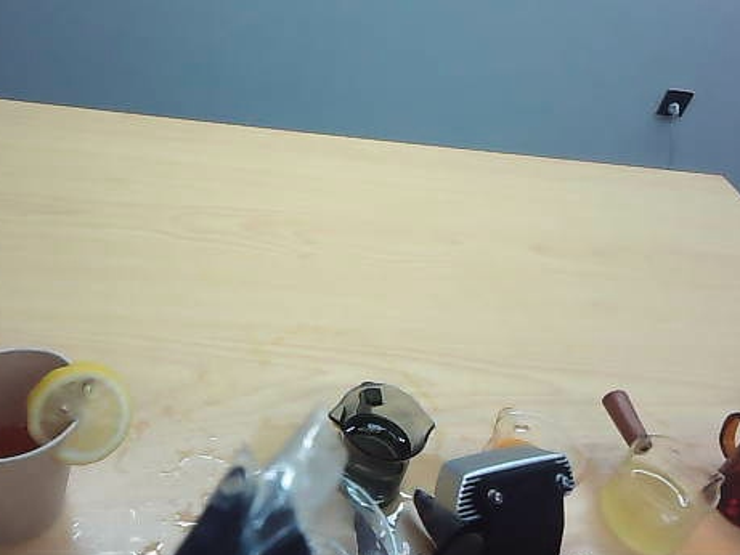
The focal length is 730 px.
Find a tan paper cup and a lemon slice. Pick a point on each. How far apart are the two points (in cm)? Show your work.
Tan paper cup: pixel (12, 491), depth ≈ 37.6 cm
Lemon slice: pixel (82, 392), depth ≈ 38.3 cm
Difference in the image plane ≈ 5.9 cm
Depth difference = 38.3 − 37.6 = 0.7 cm
Total distance = √(difference in the image plane² + depth difference²) = √(5.9² + 0.7²) = 5.9 cm
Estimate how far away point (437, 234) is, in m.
0.739
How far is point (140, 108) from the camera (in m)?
1.747
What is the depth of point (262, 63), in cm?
171.7
